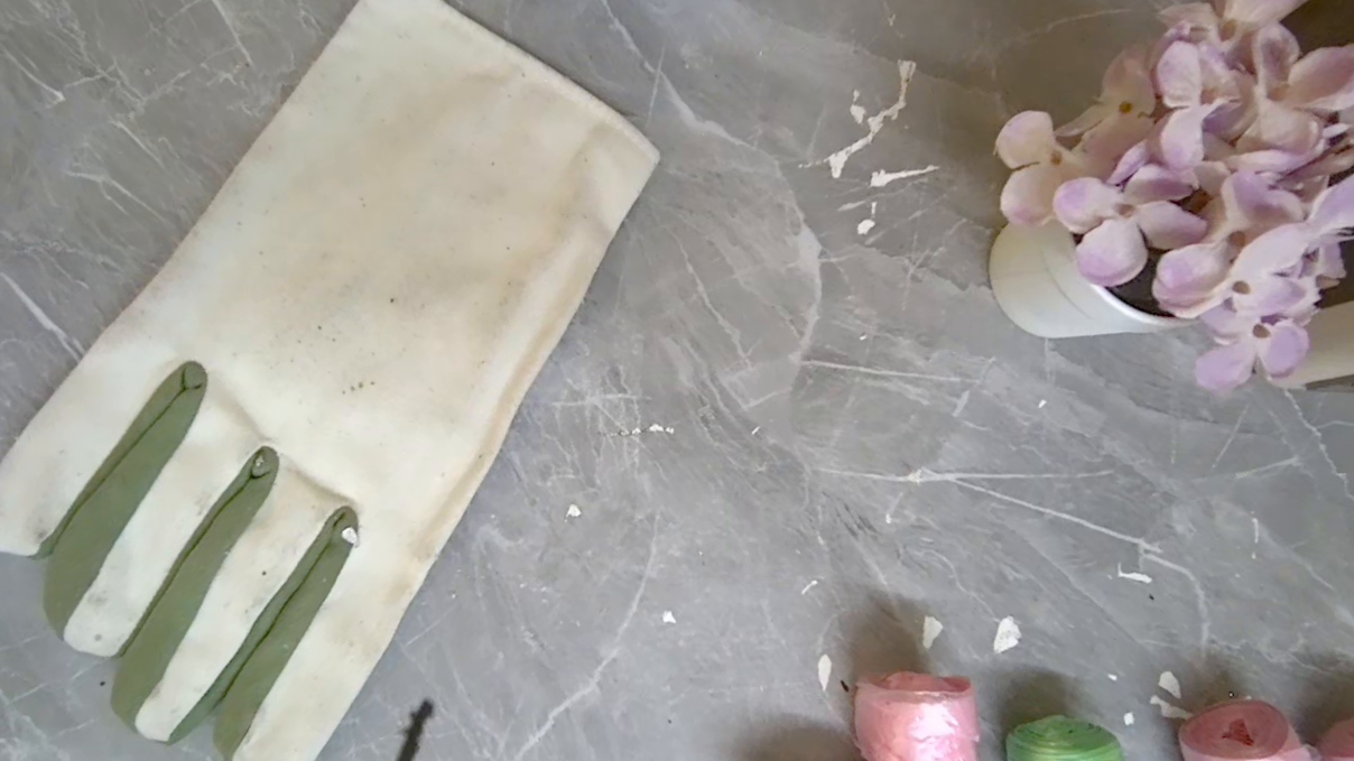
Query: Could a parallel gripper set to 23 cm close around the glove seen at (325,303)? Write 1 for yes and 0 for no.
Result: 1
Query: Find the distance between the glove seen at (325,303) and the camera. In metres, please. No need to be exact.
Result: About 0.27 m
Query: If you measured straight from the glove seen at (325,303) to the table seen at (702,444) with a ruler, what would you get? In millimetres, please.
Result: About 145 mm
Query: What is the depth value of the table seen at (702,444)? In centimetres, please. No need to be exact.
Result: About 28 cm
